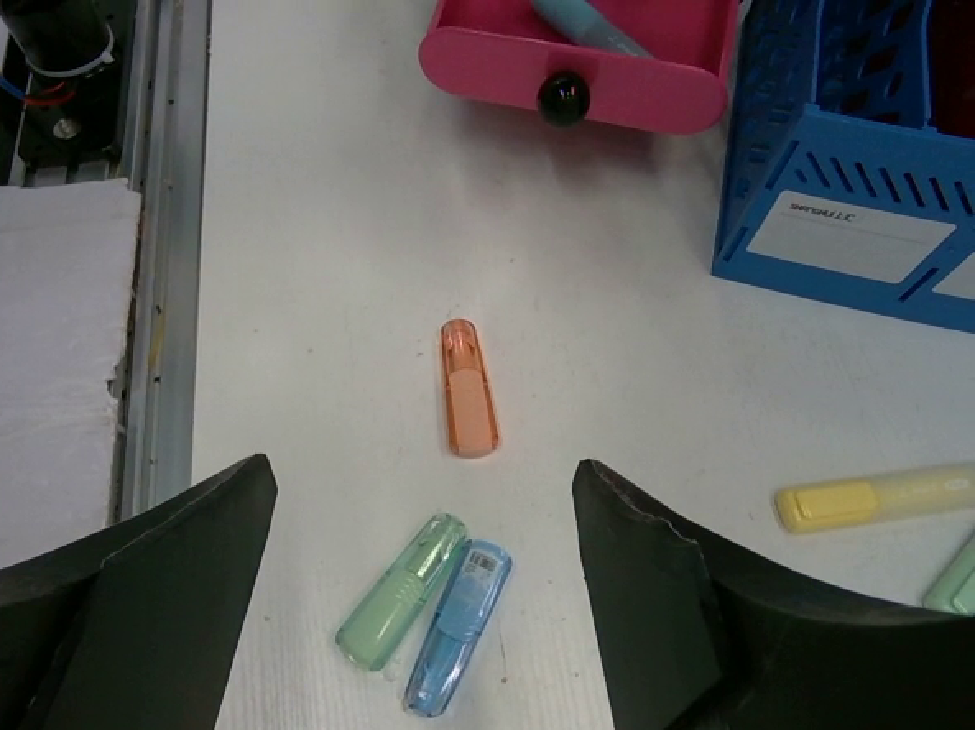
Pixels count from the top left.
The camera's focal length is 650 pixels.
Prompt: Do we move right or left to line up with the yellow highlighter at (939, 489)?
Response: right

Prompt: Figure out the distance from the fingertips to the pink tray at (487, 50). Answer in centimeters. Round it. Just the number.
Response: 30

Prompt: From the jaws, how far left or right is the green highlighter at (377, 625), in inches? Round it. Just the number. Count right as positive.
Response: -1

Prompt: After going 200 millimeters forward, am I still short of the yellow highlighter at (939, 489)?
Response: No

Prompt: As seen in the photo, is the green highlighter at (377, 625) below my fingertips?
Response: Yes

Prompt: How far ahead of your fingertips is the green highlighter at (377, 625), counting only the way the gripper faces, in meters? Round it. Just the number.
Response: 0.03

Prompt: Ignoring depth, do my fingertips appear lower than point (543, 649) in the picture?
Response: No

